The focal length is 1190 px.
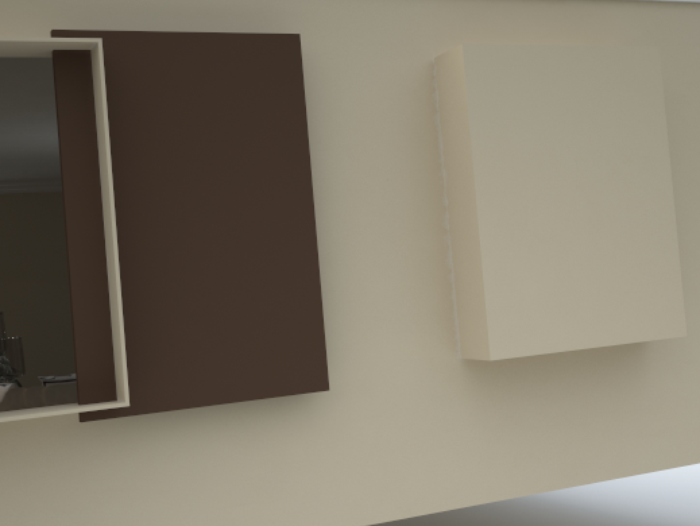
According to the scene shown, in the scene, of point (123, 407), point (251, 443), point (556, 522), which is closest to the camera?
point (123, 407)

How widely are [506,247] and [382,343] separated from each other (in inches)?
26.5

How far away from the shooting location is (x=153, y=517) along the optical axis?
15.5ft

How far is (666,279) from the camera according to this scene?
5.43 m

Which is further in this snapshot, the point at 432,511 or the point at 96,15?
the point at 432,511

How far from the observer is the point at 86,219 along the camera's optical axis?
15.0 ft

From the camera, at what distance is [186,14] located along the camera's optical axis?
16.0 ft

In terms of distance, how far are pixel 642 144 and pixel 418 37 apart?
1.14 m

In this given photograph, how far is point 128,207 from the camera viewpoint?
15.2 feet

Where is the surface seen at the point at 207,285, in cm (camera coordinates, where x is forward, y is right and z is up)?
(473, -56, -9)

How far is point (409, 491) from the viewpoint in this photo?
5.17 metres

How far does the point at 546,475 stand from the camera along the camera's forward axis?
214 inches

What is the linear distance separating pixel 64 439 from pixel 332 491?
1.13 m

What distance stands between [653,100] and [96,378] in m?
2.78

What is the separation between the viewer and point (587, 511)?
840cm

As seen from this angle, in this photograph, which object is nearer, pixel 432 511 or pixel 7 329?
pixel 432 511

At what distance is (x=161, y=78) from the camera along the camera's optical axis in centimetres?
470

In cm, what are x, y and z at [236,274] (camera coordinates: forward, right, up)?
(478, -45, -4)

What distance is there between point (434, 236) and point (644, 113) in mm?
1144

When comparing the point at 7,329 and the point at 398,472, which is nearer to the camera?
the point at 398,472

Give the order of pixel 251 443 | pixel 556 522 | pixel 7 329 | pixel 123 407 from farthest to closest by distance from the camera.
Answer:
pixel 7 329, pixel 556 522, pixel 251 443, pixel 123 407

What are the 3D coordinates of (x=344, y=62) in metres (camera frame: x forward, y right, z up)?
(5.15, -0.02, 0.87)

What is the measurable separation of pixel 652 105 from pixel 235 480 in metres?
2.52
